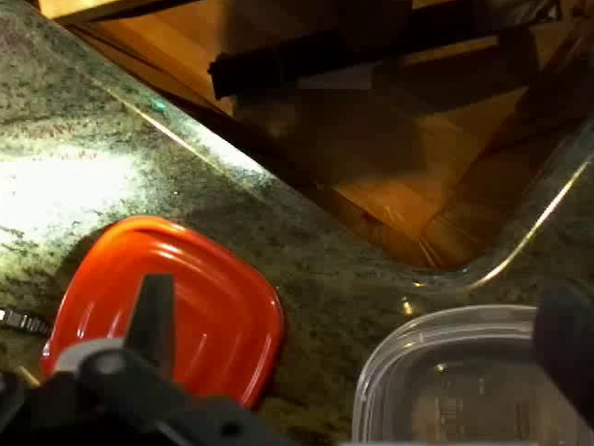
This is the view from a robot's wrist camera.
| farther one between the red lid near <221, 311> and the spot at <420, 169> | The spot at <420, 169>. |
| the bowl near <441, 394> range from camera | 36.7 cm. |
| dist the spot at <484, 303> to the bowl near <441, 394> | 10.3 cm. |
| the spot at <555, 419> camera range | 36.2 cm. |
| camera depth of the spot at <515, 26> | 121.5 cm. |
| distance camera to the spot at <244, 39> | 135.5 cm. |
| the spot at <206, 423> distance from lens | 9.1 cm. |
